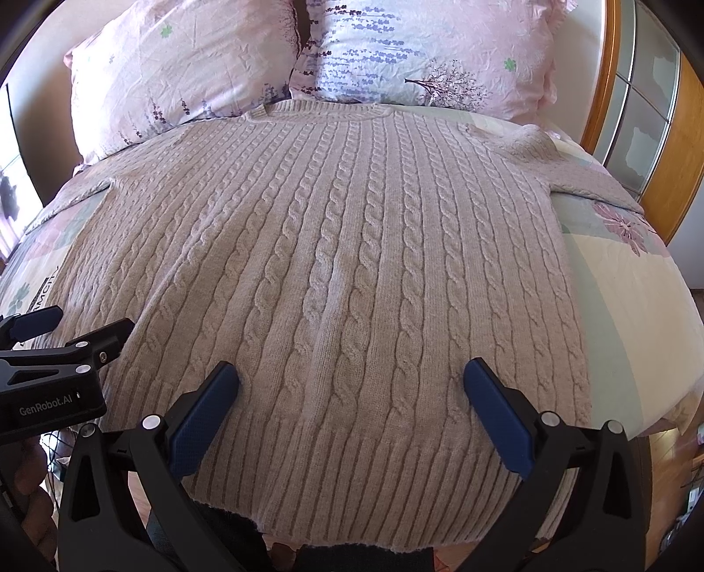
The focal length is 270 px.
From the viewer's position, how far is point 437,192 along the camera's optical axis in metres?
0.193

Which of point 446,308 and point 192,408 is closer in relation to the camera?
point 192,408

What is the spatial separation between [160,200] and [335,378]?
0.223 metres

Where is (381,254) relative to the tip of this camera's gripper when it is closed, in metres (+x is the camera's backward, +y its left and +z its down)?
(-0.021, -0.016, -0.055)

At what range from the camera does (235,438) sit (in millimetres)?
89

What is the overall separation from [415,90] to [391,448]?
0.455 metres

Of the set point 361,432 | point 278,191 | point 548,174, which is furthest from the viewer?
point 548,174

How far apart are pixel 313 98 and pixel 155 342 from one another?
0.424 meters

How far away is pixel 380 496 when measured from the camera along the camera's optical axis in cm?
7.7

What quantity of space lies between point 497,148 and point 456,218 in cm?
16.8

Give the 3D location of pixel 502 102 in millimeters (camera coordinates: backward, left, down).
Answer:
(-314, -247, -301)

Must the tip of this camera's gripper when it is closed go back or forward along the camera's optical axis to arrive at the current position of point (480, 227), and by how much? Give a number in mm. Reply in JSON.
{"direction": "forward", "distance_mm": 39}

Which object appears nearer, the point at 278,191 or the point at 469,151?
the point at 278,191

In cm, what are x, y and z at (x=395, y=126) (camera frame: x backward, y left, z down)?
(-29.4, -5.5, -20.1)

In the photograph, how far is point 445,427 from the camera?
3.66 inches

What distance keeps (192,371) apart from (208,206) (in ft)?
0.457

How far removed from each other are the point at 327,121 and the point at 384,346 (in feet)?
1.037

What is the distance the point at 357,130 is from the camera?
0.935ft

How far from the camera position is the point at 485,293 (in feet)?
0.437

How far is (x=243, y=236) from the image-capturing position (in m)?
0.160

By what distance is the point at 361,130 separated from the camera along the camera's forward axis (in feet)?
0.938

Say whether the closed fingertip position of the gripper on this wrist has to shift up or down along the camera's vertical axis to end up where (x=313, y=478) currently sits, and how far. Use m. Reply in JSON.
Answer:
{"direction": "down", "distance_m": 0.033}

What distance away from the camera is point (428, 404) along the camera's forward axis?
0.099 meters

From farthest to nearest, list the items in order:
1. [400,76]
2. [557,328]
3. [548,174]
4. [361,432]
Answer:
[400,76] → [548,174] → [557,328] → [361,432]

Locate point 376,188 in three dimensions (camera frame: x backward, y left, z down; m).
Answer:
(-0.193, -0.019, -0.074)

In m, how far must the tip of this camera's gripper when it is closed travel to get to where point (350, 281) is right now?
0.041
